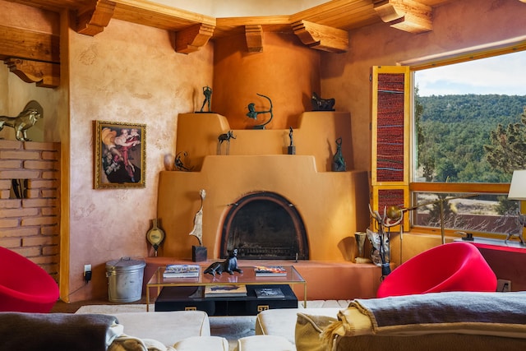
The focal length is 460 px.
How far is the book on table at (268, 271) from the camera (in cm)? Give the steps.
Opposite edges: (254, 271), (286, 271)
True size ≈ 28.5 cm
Size in the image = 286 − 254 = 32 px
Depth = focal length × true size ÷ size in the image = 460 × 28.5 ÷ 32 = 409.7 cm
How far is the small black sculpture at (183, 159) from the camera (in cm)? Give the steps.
Opposite edges: (173, 166), (194, 166)
True size ≈ 24.9 cm
Size in the image = 194 − 173 = 21 px
Depth = focal length × true size ÷ size in the image = 460 × 24.9 ÷ 21 = 545.4 cm
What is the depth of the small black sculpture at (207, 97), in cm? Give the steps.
Opposite edges: (206, 85), (204, 111)
True size ≈ 32.6 cm
Size in the image = √((206 − 204)² + (111 − 85)²) = 26 px
Depth = focal length × true size ÷ size in the image = 460 × 32.6 ÷ 26 = 576.8 cm
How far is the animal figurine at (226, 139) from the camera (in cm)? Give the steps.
Opposite edges: (228, 131), (228, 154)
True size ≈ 28.3 cm
Size in the image = 154 − 131 = 23 px
Depth = focal length × true size ÷ size in the image = 460 × 28.3 ÷ 23 = 566.0 cm
